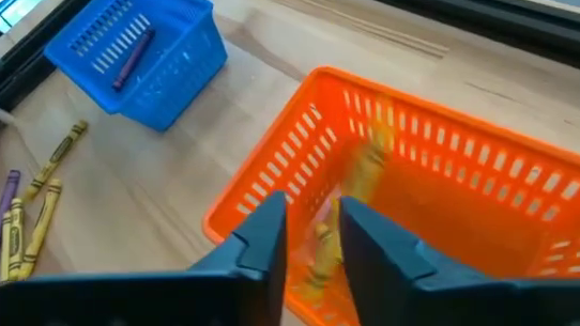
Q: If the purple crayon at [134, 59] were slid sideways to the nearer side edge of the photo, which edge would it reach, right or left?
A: left
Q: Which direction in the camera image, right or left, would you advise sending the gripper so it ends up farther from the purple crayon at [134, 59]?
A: right
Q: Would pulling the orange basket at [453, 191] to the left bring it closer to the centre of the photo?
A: yes
